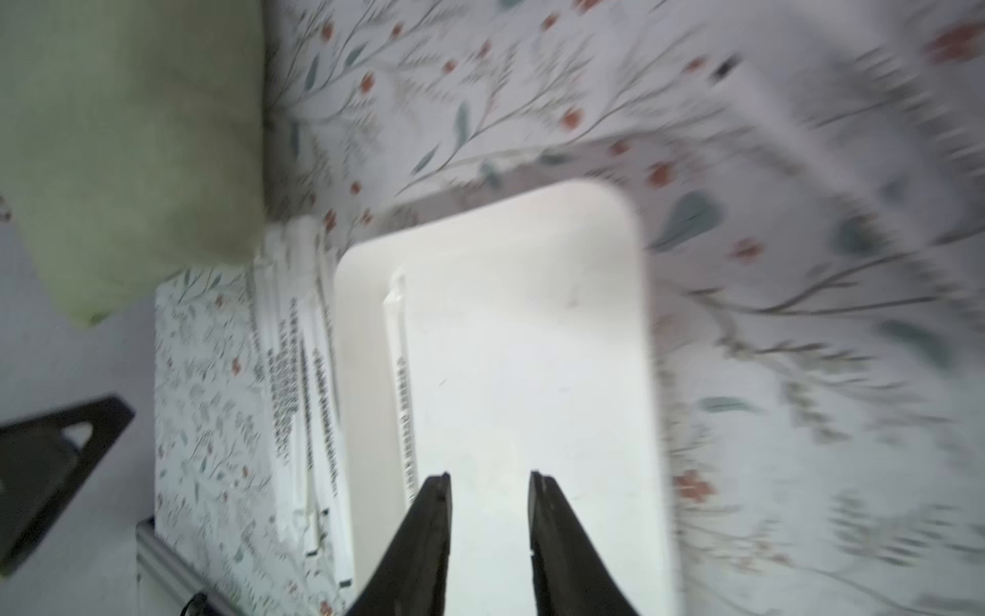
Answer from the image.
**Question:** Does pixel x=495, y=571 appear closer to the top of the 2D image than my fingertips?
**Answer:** No.

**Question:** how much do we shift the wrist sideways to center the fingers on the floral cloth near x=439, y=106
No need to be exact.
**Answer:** 0.04 m to the left.

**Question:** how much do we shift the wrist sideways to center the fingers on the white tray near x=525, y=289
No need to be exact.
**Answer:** 0.02 m to the right.

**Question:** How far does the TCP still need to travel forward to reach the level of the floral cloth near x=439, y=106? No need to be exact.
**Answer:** 0.20 m.

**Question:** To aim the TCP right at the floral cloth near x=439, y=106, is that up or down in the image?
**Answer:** Up.

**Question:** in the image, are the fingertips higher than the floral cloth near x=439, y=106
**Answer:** No.

